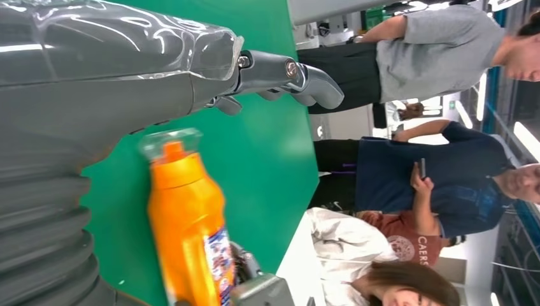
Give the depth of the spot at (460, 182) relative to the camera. Looks like 108.4 centimeters.
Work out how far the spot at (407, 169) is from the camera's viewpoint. That's 114.2 centimeters.
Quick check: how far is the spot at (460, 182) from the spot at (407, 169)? My estimate is 19.8 centimeters.
